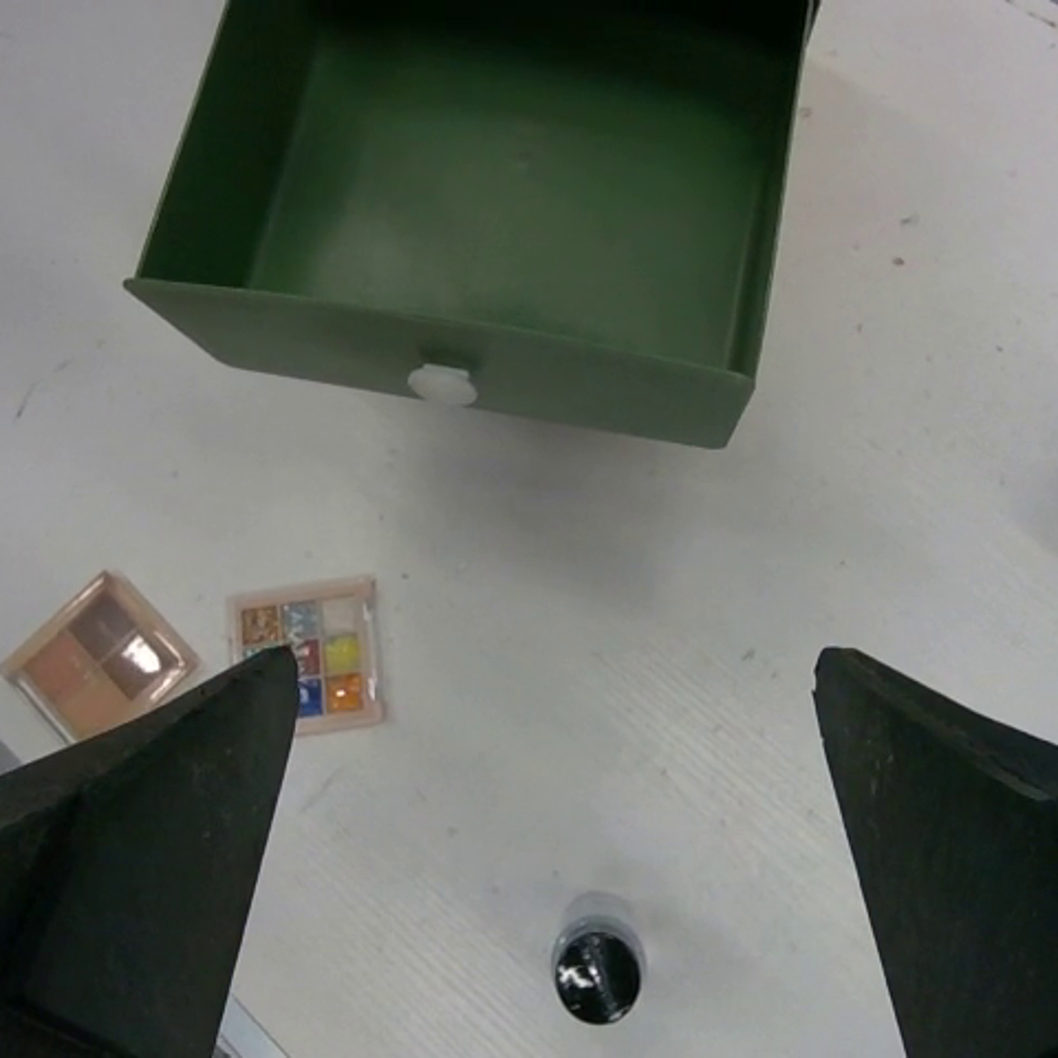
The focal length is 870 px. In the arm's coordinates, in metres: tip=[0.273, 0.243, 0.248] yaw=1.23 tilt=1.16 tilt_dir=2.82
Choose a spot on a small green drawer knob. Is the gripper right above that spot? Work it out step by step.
Small green drawer knob: pixel (441, 384)
Going straight down, the gripper lands at: (578, 762)
Gap right in the image ≈ -0.036 m
Gap up in the image ≈ 0.100 m
Image right, in the arm's axes = (cos(yaw), sin(yaw)) = (cos(1.23), sin(1.23)) = (0.334, 0.942)
Image up, in the arm's axes = (-sin(yaw), cos(yaw)) = (-0.942, 0.334)
Move = gap right × image right + gap up × image up = -0.036 × (0.334, 0.942) + 0.100 × (-0.942, 0.334) = (-0.106, -0.001) m
Target = tip + move = (0.273, 0.243) + (-0.106, -0.001) = (0.167, 0.242) m
Length of the move = √((-0.106)² + (-0.001)²) = 0.106 m
Lined up (within 0.02 m)? 0.106 ≥ 0.02, so no
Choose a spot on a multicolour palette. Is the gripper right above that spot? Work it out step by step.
Multicolour palette: pixel (322, 622)
Going straight down, the gripper lands at: (578, 762)
Gap right in the image ≈ -0.122 m
Gap up in the image ≈ 0.066 m
Image right, in the arm's axes = (cos(yaw), sin(yaw)) = (cos(1.23), sin(1.23)) = (0.334, 0.942)
Image up, in the arm's axes = (-sin(yaw), cos(yaw)) = (-0.942, 0.334)
Move = gap right × image right + gap up × image up = -0.122 × (0.334, 0.942) + 0.066 × (-0.942, 0.334) = (-0.103, -0.093) m
Target = tip + move = (0.273, 0.243) + (-0.103, -0.093) = (0.170, 0.150) m
Length of the move = √((-0.103)² + (-0.093)²) = 0.139 m
Lined up (within 0.02 m)? 0.139 ≥ 0.02, so no
